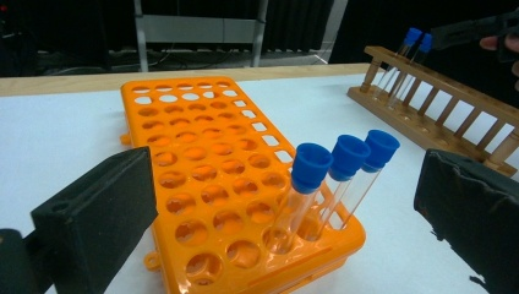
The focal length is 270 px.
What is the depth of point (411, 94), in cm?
41.9
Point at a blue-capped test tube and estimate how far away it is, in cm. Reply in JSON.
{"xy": [313, 159], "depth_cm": 11.9}
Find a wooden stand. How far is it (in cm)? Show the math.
Location: (424, 130)
Edges: (423, 147), (453, 81)
Apparent size = √((453 - 423)² + (147 - 81)²) = 72 px
Actual size ≈ 9.1 cm
Depth = focal length × actual size / apparent size = 270 × 9.1 / 72 = 34.1 cm
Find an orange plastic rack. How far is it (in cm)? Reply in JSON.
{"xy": [222, 152], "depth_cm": 22.2}
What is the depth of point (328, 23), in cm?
258.6
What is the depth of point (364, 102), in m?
0.434
